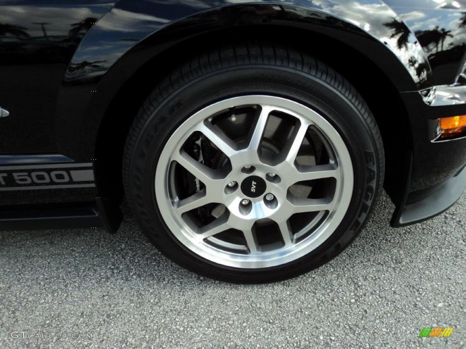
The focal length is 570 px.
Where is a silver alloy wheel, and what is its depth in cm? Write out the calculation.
Position in the image: (255, 169)
Opposite edges: (156, 197), (352, 175)
Size in pixels = √((352 − 156)² + (197 − 175)²) = 197 px
Actual size ≈ 51.5 cm
Distance = focal length × actual size / size in pixels = 570 × 51.5 / 197 = 149.0 cm
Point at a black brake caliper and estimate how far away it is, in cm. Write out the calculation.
Position in the image: (203, 157)
Opposite edges: (196, 132), (203, 221)
Size in pixels = √((203 − 196)² + (221 − 132)²) = 89 px
Actual size ≈ 24.4 cm
Distance = focal length × actual size / size in pixels = 570 × 24.4 / 89 = 156.3 cm
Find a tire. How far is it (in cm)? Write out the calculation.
Position in the image: (242, 88)
Opposite edges: (124, 177), (382, 149)
Size in pixels = √((382 − 124)² + (177 − 149)²) = 260 px
Actual size ≈ 66.0 cm
Distance = focal length × actual size / size in pixels = 570 × 66.0 / 260 = 144.7 cm
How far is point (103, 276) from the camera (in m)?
1.653
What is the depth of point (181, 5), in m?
1.293
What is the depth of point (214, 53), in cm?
137.0
